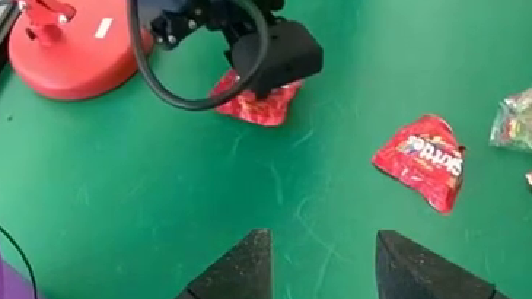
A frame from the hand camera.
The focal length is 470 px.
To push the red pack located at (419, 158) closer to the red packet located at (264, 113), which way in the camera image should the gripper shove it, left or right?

left

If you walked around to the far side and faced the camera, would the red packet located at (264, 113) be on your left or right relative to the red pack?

right

